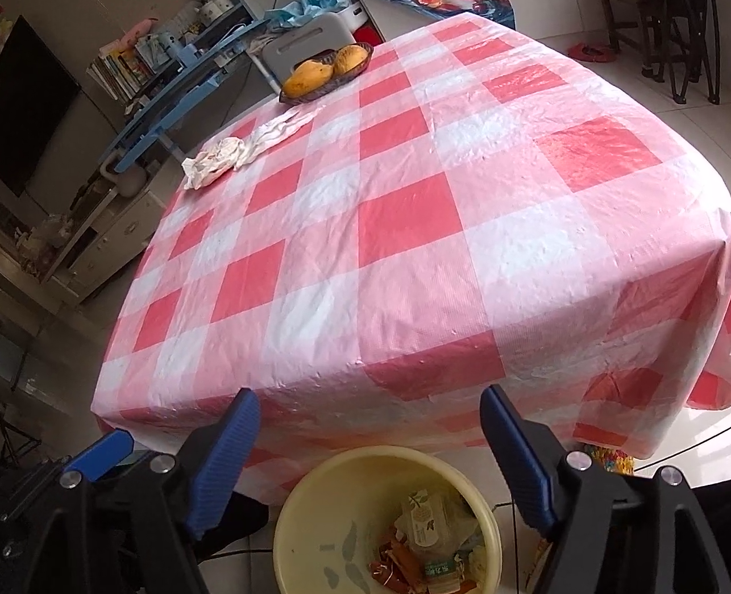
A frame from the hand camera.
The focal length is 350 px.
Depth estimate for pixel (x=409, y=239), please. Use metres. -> About 0.173 m
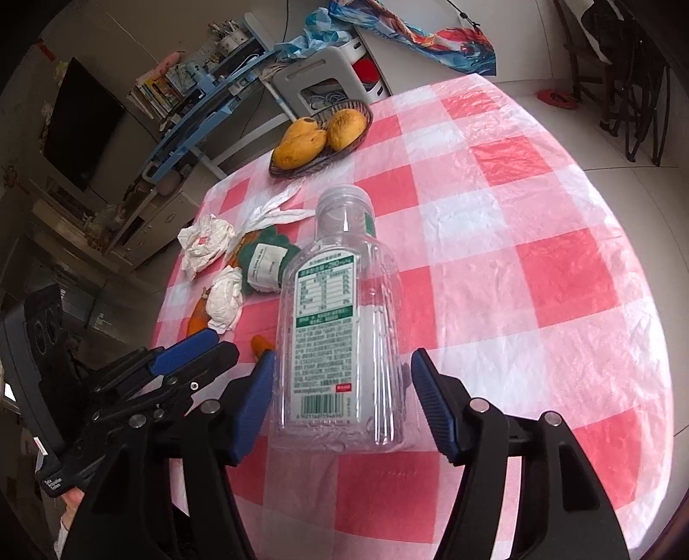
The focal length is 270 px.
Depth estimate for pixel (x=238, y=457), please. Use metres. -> About 0.061 m
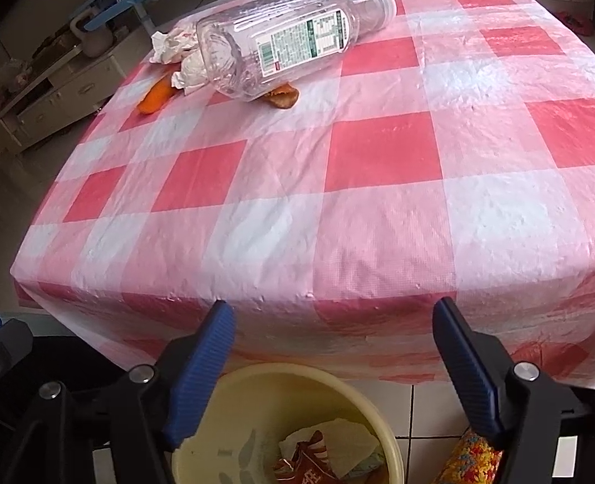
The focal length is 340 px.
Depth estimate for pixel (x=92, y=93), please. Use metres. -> About 1.403 m
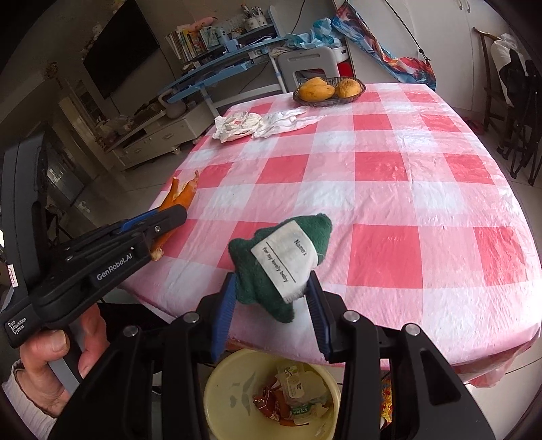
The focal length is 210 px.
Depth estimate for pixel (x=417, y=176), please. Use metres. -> About 0.166 m
